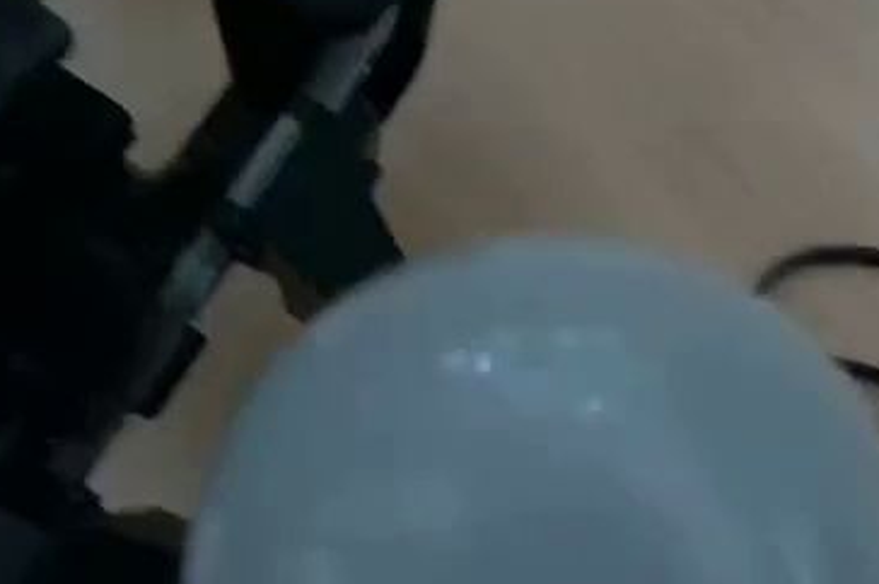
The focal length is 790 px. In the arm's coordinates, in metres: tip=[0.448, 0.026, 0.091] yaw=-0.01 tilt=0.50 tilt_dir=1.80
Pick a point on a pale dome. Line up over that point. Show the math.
Pale dome: at (556, 546)
Going straight down, the gripper lands at: (550, 539)
Error right in the image ≈ 0.002 m
Error up in the image ≈ 0.001 m
Image right, in the arm's axes = (cos(yaw), sin(yaw)) = (cos(-0.01), sin(-0.01)) = (1.000, -0.010)
Image up, in the arm's axes = (-sin(yaw), cos(yaw)) = (0.010, 1.000)
Move = error right × image right + error up × image up = 0.002 × (1.000, -0.010) + 0.001 × (0.010, 1.000) = (0.002, 0.001) m
New position = tip + move = (0.448, 0.026) + (0.002, 0.001) = (0.450, 0.027) m
Distance to move = √(0.002² + 0.001²) = 0.002 m
Lined up to begin with (within 0.02 m)? 0.002 < 0.02, so yes
